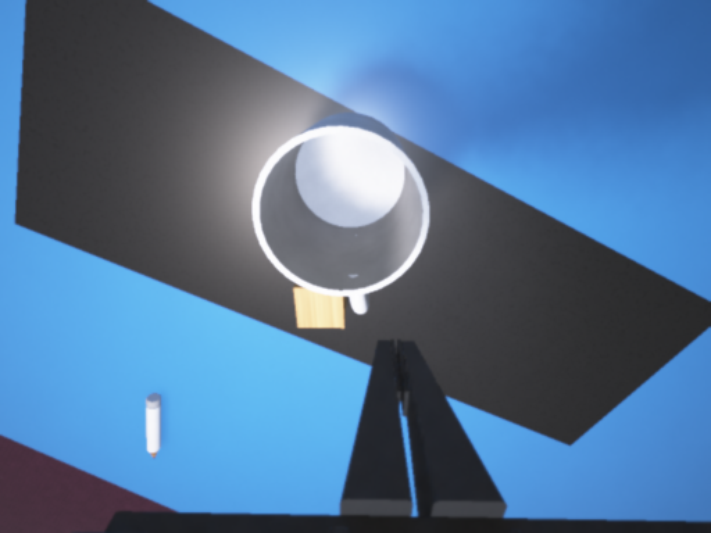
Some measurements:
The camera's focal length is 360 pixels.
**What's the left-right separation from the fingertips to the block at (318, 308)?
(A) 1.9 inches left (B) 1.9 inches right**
(A)

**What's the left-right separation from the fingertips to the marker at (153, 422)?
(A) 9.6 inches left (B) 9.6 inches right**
(A)

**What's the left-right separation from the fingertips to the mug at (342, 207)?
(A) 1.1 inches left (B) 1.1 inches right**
(A)

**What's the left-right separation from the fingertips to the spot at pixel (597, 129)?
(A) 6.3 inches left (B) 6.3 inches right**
(B)

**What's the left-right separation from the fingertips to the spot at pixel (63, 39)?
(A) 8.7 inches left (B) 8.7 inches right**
(A)

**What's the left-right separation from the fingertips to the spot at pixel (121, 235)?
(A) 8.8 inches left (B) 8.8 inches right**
(A)

